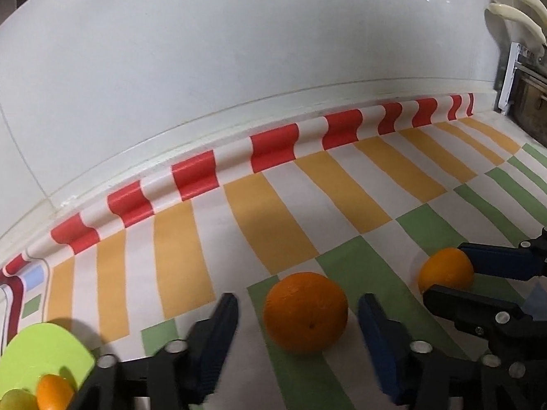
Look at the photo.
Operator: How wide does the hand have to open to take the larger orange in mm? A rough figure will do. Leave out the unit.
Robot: 39
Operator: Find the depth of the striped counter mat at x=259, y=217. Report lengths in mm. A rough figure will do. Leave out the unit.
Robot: 193
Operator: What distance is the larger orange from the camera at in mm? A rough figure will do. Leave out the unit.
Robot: 106
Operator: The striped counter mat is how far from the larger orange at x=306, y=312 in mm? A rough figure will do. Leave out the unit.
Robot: 105
